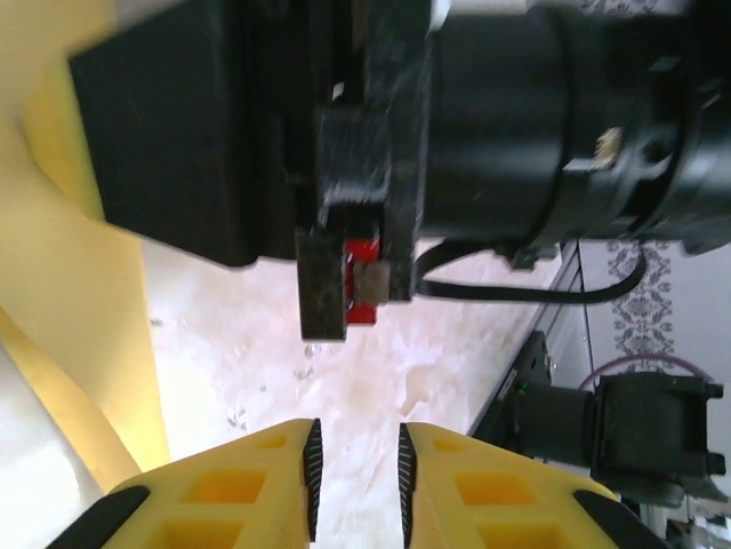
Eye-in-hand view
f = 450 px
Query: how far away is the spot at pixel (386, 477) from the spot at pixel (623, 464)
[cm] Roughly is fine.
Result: 17 centimetres
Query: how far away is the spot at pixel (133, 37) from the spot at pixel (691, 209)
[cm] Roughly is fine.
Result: 12 centimetres
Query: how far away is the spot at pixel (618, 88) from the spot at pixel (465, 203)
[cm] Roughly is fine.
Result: 4 centimetres
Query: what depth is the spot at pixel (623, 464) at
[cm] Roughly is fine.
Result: 30 centimetres
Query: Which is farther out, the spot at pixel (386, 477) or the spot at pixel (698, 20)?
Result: the spot at pixel (386, 477)
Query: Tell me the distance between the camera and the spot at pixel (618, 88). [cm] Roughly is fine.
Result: 9 centimetres
